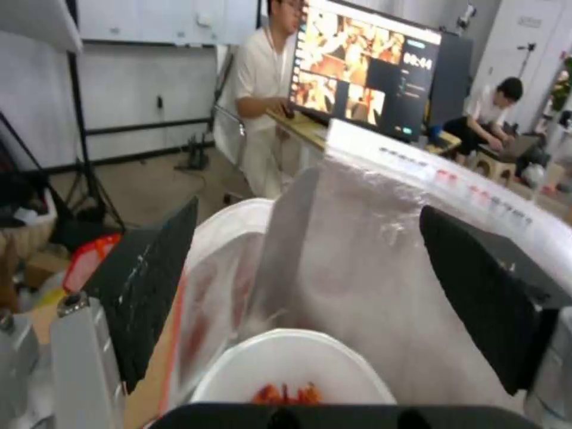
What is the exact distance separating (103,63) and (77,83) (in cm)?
90.2

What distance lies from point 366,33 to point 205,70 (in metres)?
2.048

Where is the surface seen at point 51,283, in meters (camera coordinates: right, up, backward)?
(-1.056, -0.233, -1.298)

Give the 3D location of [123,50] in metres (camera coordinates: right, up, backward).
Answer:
(-1.289, 0.988, -2.302)

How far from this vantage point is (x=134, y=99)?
248.7cm

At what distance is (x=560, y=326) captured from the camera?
0.073 metres

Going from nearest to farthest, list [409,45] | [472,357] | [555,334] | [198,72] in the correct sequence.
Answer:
1. [555,334]
2. [472,357]
3. [409,45]
4. [198,72]

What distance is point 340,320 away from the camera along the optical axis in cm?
36.4

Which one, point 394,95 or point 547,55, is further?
point 547,55

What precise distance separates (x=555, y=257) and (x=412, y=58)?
1.166 m

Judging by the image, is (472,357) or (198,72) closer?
(472,357)

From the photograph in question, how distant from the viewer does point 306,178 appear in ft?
1.077

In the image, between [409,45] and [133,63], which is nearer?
[409,45]

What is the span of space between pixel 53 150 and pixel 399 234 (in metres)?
2.662

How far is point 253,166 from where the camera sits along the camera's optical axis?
176.3 centimetres

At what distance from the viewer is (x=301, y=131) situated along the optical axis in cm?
143.5

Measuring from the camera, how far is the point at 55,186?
7.114ft

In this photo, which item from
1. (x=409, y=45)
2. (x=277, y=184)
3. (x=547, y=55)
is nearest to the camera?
(x=409, y=45)

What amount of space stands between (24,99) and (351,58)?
2.197 metres

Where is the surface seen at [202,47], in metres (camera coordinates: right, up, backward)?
(-0.758, 1.159, -2.653)

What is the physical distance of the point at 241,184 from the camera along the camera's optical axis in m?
2.758

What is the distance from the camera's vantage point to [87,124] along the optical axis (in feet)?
7.536

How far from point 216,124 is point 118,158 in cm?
111.8
